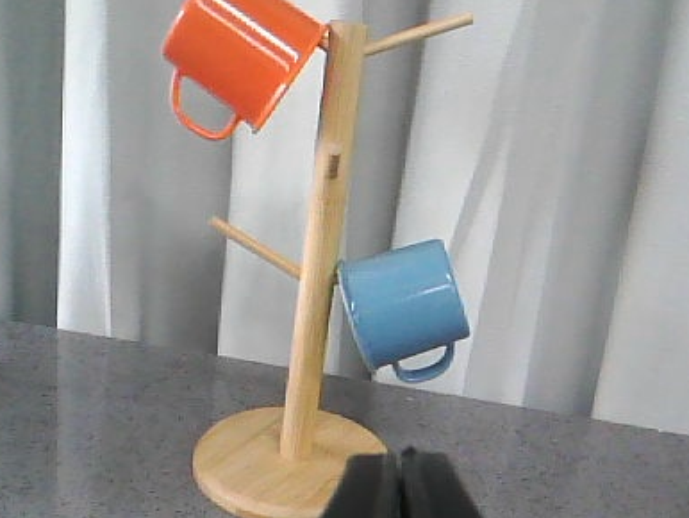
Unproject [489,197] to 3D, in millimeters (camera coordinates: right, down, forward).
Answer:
(109, -46, 648)

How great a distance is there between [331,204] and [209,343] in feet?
0.930

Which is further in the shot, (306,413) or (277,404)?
(277,404)

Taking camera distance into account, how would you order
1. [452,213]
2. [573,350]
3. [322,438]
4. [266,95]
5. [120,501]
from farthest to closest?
1. [573,350]
2. [452,213]
3. [322,438]
4. [120,501]
5. [266,95]

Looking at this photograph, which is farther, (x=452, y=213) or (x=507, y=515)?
(x=452, y=213)

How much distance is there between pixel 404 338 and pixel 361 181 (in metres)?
0.210

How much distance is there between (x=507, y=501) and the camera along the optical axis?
571 millimetres

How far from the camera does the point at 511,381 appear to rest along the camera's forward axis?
705 millimetres

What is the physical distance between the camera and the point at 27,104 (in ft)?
2.375

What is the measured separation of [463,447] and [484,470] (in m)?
0.032

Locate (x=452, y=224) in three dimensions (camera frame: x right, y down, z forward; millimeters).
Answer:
(82, -27, 663)

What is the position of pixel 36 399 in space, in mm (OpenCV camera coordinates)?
(-216, 99, 632)

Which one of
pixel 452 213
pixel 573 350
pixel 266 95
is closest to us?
pixel 266 95

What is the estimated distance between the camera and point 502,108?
24.49 inches

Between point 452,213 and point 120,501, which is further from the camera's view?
point 452,213

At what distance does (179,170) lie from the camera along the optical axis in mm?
721

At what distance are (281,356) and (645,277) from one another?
0.979 feet

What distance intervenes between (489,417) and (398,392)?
77 millimetres

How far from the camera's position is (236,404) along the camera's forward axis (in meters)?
0.654

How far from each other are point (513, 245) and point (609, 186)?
0.285ft

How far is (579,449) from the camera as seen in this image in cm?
64.6

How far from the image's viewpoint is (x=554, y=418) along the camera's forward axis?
0.688 m

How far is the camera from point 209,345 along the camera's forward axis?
76.0 cm
